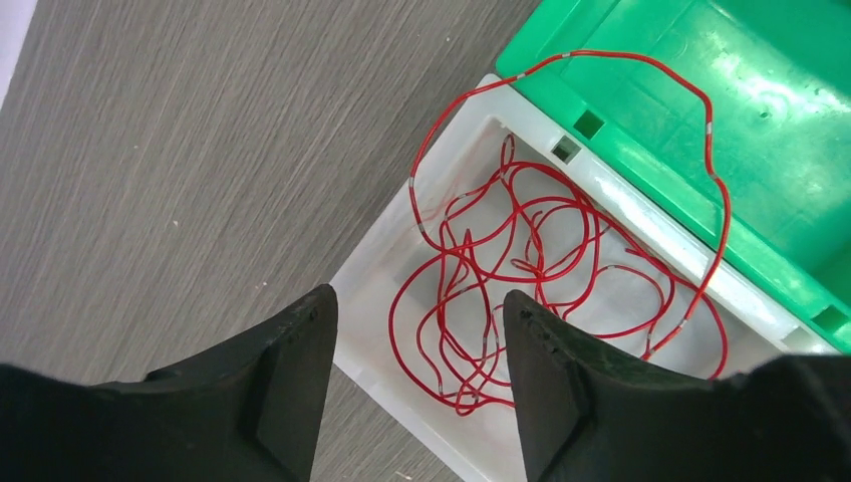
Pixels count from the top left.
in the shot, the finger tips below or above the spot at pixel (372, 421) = above
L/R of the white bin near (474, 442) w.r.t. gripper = right
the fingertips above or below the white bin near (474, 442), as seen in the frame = above
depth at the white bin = 16.9 centimetres
